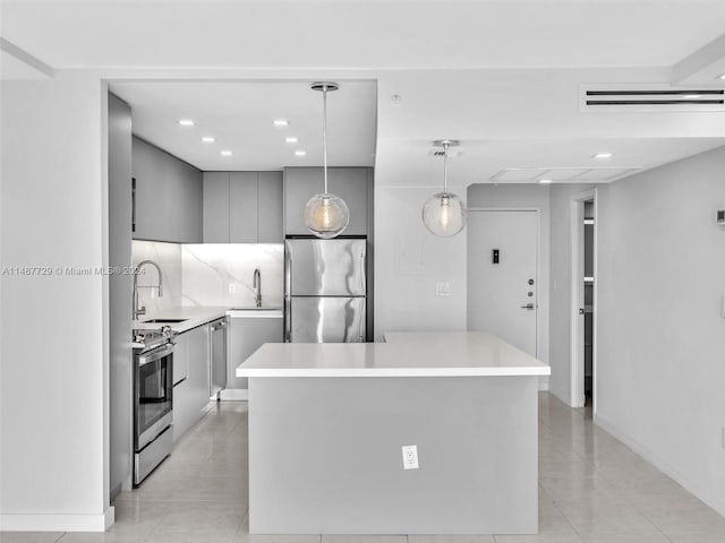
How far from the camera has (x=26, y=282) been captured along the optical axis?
323 cm

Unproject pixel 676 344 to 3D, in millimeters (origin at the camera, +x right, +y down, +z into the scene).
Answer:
(2028, 471, 4039)

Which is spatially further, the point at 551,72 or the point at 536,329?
the point at 536,329

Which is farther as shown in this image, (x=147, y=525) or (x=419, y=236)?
(x=419, y=236)

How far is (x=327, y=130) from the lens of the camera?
4.42 m

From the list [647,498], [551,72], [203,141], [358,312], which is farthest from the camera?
[358,312]

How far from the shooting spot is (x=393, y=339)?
4273mm

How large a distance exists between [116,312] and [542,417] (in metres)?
3.83

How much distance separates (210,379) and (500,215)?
340 centimetres

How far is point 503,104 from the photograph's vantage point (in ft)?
10.4

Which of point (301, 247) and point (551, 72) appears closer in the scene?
point (551, 72)

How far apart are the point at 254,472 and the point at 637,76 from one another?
9.20ft

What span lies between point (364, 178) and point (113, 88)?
3053mm

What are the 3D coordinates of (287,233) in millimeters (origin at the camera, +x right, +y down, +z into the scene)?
(-736, -371, 6117)

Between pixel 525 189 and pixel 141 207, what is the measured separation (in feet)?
12.9

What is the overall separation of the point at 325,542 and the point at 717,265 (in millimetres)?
2656

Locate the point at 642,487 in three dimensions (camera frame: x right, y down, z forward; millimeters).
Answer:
(1748, 1346, 3904)

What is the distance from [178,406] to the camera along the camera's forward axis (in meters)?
4.89

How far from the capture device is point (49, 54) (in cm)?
300

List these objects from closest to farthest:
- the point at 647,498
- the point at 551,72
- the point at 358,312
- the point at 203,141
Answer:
the point at 551,72, the point at 647,498, the point at 203,141, the point at 358,312

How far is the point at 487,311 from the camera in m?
6.67

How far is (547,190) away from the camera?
6.66 m

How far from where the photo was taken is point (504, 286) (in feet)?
21.9
